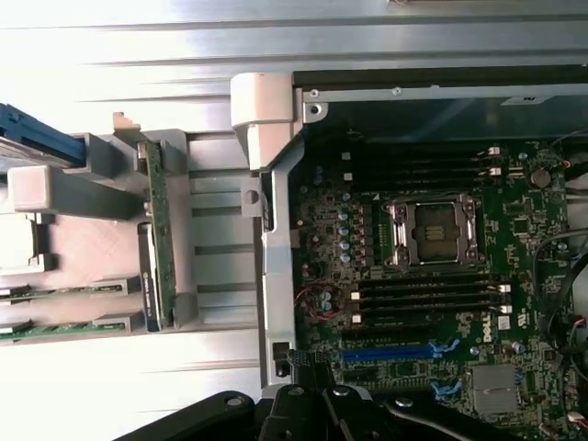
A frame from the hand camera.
Measured from the camera, the surface at column 514, row 288 is 36.6 cm away.
In this image, the depth of the surface at column 33, row 401 is roughly 36.6 cm.
The distance from the camera to the surface at column 300, row 199 comes out to 36.3 cm.
